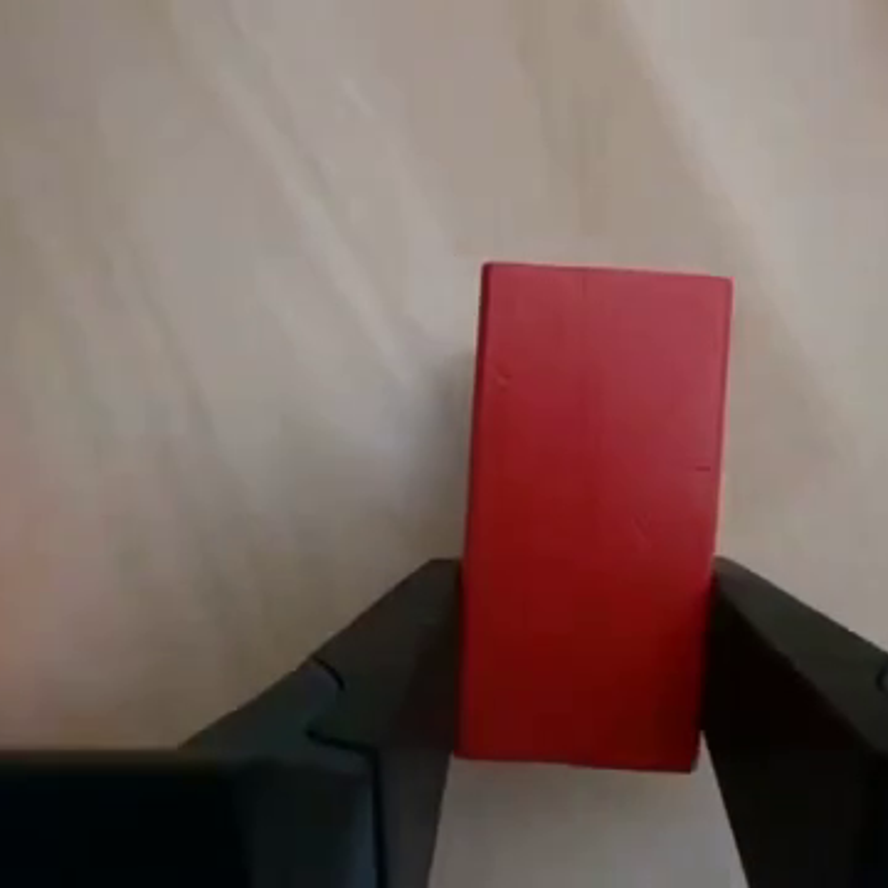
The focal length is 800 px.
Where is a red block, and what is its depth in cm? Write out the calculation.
Position in the image: (600, 341)
Edge pixels: (574, 762), (608, 270)
Size in the image = √((608 − 574)² + (762 − 270)²) = 493 px
Real size ≈ 5.8 cm
Depth = focal length × real size ÷ size in the image = 800 × 5.8 ÷ 493 = 9.4 cm
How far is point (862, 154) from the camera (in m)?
0.151
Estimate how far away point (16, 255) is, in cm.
12.0
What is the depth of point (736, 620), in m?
0.086
